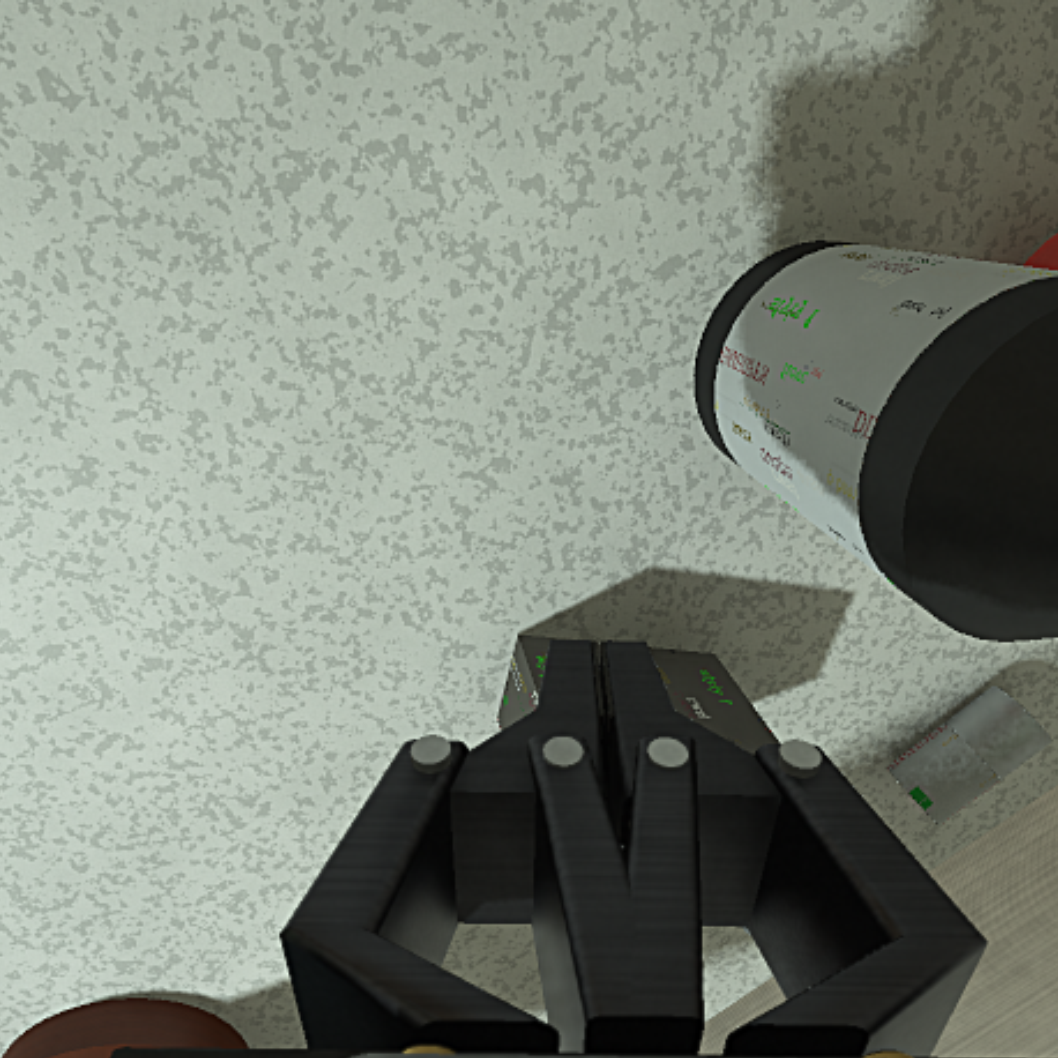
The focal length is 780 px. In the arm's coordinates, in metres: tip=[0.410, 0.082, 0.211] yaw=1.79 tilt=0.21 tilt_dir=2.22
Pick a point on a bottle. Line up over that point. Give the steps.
Bottle: pixel (1006, 440)
Spot straight below the gripper: (488, 461)
Error right in the picture ≈ 0.067 m
Error up in the picture ≈ 0.036 m
Picture right, in the arm's axes = (cos(yaw), sin(yaw)) = (cos(1.79), sin(1.79)) = (-0.217, 0.976)
Picture up, in the arm's axes = (-sin(yaw), cos(yaw)) = (-0.976, -0.217)
Move = error right × picture right + error up × picture up = 0.067 × (-0.217, 0.976) + 0.036 × (-0.976, -0.217) = (-0.050, 0.058) m
Target = tip + move = (0.410, 0.082) + (-0.050, 0.058) = (0.360, 0.140) m
Length of the move = √((-0.050)² + 0.058²) = 0.077 m
Lined up to begin with (within 0.02 m)? 0.077 ≥ 0.02, so no
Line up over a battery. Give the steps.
Battery: pixel (969, 754)
Spot straight below the gripper: (488, 461)
Error right in the picture ≈ 0.169 m
Error up in the picture ≈ -0.110 m
Picture right, in the arm's axes = (cos(yaw), sin(yaw)) = (cos(1.79), sin(1.79)) = (-0.217, 0.976)
Picture up, in the arm's axes = (-sin(yaw), cos(yaw)) = (-0.976, -0.217)
Move = error right × picture right + error up × picture up = 0.169 × (-0.217, 0.976) + (-0.110) × (-0.976, -0.217) = (0.071, 0.189) m
Target = tip + move = (0.410, 0.082) + (0.071, 0.189) = (0.481, 0.271) m
Length of the move = √(0.071² + 0.189²) = 0.202 m
Lined up to begin with (within 0.02 m)? 0.202 ≥ 0.02, so no
